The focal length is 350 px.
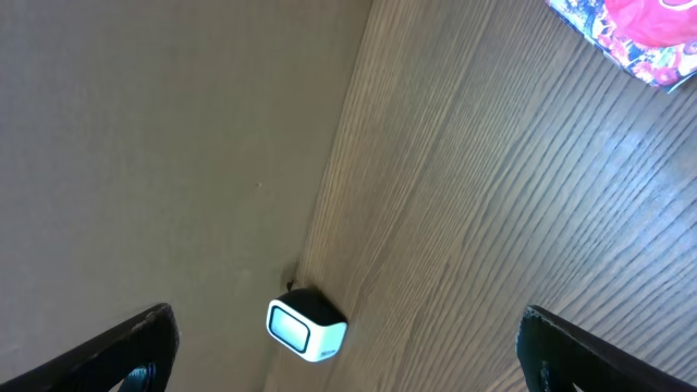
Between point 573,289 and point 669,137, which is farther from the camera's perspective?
point 573,289

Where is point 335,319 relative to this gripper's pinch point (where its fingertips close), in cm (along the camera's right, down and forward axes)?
(-1.6, 17.8, 50.7)

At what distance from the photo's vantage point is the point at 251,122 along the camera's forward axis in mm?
459

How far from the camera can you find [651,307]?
295mm

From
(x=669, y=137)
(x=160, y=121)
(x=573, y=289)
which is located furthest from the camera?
(x=160, y=121)

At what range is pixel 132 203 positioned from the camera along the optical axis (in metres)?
0.42

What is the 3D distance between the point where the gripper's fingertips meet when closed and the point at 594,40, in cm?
28.7

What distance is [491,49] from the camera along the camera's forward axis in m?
0.36

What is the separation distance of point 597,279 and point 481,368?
0.598ft

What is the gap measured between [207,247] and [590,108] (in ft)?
1.66

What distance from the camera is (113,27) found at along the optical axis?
0.32 m

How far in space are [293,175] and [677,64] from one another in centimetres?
45.0

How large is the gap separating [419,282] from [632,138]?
0.28 meters

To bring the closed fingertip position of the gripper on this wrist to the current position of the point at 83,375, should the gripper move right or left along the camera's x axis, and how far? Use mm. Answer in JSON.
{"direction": "left", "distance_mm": 47}

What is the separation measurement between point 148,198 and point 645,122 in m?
0.51

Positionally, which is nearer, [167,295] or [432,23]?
[432,23]

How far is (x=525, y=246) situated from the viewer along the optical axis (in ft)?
1.20

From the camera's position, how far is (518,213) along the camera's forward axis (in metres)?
0.37

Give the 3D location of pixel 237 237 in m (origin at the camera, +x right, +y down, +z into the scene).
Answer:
(-0.171, 0.069, 0.563)

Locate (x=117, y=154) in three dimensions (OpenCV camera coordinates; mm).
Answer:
(-246, -44, 378)

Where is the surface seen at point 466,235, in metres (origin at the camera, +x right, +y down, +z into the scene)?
(0.143, 0.048, 0.415)

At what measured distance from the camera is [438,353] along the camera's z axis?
18.65 inches

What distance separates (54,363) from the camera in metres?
0.06

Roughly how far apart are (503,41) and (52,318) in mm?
617

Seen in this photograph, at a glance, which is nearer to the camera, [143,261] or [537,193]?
[537,193]

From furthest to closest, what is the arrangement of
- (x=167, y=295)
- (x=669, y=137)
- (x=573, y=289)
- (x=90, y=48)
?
(x=167, y=295) > (x=573, y=289) > (x=90, y=48) > (x=669, y=137)

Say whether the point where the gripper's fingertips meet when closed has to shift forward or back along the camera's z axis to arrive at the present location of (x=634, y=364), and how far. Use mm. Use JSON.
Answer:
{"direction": "back", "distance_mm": 32}
